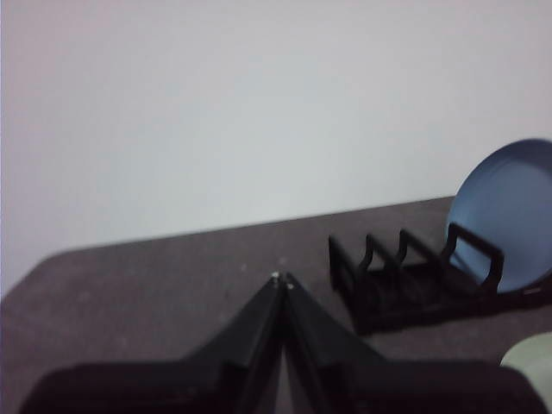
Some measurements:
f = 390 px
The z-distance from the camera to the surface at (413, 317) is 45.0 cm.
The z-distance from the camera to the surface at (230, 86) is 74.2 cm.
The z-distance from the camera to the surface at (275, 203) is 82.9 cm.
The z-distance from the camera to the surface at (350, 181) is 84.4 cm.
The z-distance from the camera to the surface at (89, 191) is 76.2 cm.
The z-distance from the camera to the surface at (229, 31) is 71.2 cm.
